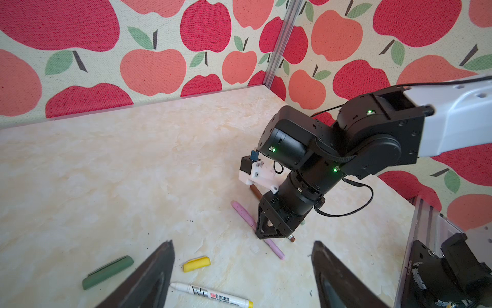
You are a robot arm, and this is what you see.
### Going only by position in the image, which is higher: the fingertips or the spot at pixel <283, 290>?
The fingertips are higher in the image.

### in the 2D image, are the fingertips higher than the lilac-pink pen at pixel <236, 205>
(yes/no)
No.

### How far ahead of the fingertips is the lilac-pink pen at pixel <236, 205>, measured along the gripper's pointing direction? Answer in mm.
223 mm.

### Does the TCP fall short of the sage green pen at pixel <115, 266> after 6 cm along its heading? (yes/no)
yes

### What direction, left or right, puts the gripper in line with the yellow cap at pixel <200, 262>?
Left, as far as I can tell.

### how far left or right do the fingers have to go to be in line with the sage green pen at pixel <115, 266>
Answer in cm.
Approximately 18.2 cm left.

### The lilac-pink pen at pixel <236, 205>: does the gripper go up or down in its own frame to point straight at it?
Move down.

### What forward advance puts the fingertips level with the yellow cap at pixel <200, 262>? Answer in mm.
Around 115 mm forward.

